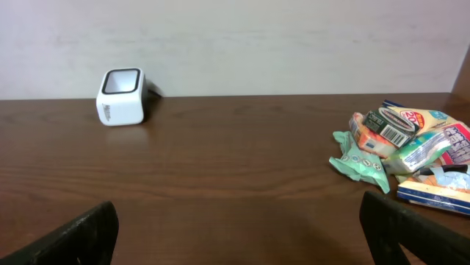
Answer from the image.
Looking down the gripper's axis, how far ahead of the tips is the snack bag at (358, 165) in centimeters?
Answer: 21.3
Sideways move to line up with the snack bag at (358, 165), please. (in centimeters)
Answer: right: 17.5
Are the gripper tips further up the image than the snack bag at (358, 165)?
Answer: no
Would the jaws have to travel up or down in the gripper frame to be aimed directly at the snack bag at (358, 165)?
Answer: down
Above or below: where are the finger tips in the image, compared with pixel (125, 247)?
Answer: above
